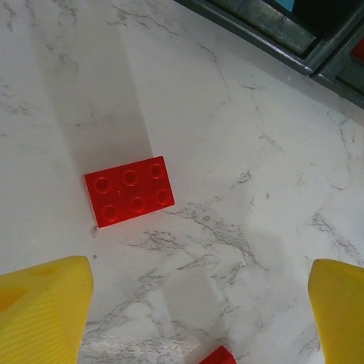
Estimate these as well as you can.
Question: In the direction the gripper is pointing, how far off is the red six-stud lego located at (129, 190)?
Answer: The red six-stud lego located at (129, 190) is 7.8 cm ahead.

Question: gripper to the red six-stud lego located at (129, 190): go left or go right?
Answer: Going by the photo, left.

